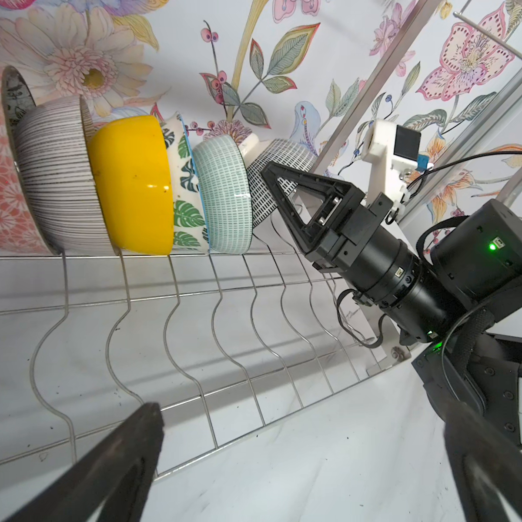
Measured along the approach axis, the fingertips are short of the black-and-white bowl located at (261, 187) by 187 mm.
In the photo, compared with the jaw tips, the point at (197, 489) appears lower.
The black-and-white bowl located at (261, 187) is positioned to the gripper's left.
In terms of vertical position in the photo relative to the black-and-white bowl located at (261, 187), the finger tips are further down.
